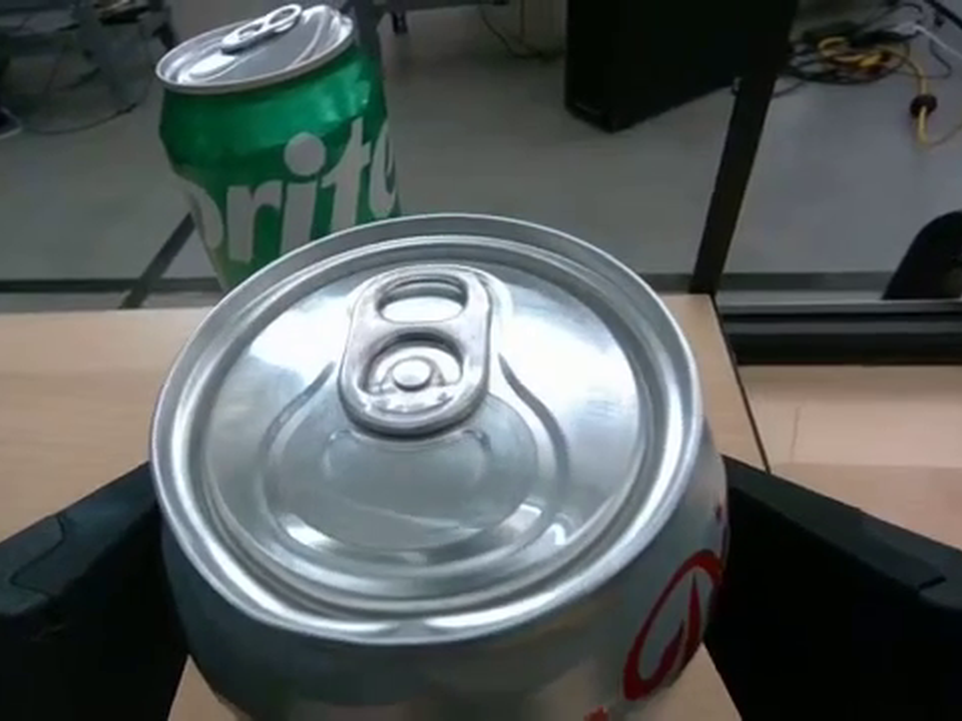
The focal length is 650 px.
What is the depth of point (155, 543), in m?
0.076
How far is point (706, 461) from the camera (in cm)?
6.8
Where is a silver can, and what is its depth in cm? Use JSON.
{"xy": [425, 451], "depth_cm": 7.0}
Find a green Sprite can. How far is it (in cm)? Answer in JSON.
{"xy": [285, 141], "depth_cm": 16.7}
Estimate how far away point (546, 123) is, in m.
2.191
